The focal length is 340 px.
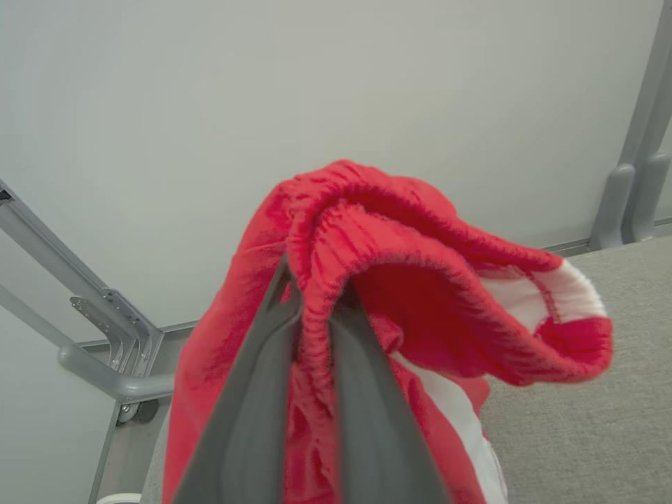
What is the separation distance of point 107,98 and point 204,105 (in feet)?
0.439

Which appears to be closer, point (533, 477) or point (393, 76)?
point (533, 477)

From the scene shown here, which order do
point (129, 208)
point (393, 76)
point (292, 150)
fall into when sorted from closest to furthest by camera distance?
point (393, 76), point (292, 150), point (129, 208)

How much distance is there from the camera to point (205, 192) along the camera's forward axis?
0.540 meters

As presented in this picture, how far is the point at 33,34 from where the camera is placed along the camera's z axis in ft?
1.200

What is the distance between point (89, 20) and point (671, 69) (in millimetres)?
733

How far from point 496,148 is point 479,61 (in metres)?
0.130

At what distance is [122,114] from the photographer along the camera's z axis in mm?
444

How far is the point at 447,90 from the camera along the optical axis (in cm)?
45.3

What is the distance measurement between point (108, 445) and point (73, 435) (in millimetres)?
73

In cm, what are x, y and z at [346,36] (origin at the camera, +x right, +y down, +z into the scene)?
(1.4, -26.0, 40.2)

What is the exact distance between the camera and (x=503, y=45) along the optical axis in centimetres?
42.1

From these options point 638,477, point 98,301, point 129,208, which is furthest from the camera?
point 98,301

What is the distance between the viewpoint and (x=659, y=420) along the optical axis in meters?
0.218

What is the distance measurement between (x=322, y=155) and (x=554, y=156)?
0.345 m

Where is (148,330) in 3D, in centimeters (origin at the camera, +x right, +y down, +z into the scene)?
(-41.6, 17.5, 72.6)

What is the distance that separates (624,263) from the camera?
1.022 ft

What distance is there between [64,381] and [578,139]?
2.929 feet

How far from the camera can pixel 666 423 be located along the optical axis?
216 millimetres

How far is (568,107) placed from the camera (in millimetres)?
477

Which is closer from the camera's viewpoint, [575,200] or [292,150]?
[292,150]

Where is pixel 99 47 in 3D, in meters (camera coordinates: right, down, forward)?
(-0.296, -0.258, 0.385)

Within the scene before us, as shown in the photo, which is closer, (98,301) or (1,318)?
(1,318)
